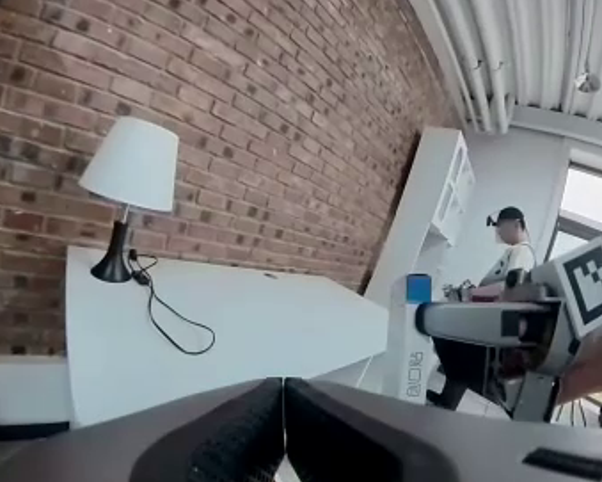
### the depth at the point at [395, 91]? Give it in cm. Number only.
150.3

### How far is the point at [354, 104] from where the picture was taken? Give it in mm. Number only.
1278

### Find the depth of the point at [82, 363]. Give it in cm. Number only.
28.7

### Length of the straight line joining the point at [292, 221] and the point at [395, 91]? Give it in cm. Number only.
107.1

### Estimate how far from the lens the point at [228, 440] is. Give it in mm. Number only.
66

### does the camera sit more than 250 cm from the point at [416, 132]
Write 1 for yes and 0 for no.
0

